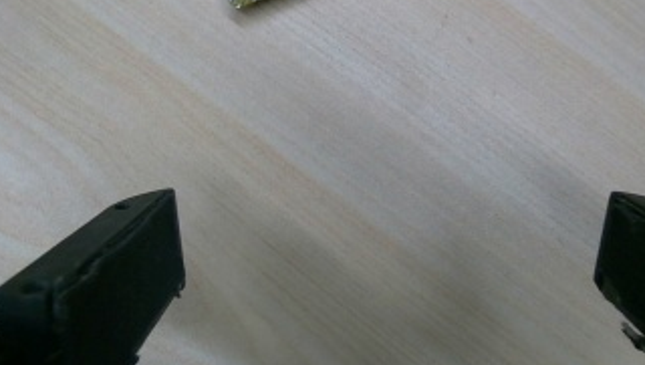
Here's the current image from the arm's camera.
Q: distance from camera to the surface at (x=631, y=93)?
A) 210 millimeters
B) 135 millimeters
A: B
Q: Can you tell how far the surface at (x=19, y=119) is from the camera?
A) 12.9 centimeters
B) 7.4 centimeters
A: A
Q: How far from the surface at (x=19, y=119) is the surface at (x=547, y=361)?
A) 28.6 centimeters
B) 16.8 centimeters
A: B
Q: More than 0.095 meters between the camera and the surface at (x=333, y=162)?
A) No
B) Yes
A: B
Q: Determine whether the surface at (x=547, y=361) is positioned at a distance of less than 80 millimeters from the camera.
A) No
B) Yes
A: A
